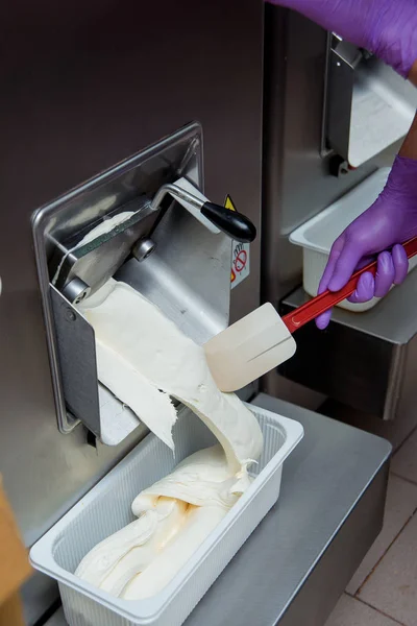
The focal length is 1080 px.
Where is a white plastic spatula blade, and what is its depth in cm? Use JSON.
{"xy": [249, 348], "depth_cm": 127.9}
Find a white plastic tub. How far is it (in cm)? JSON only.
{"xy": [118, 513], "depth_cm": 132.3}
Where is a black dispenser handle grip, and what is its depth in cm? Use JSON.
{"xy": [229, 222], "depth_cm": 117.5}
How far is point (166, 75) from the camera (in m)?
1.205
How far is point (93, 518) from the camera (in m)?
1.289
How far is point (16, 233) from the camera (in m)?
1.096
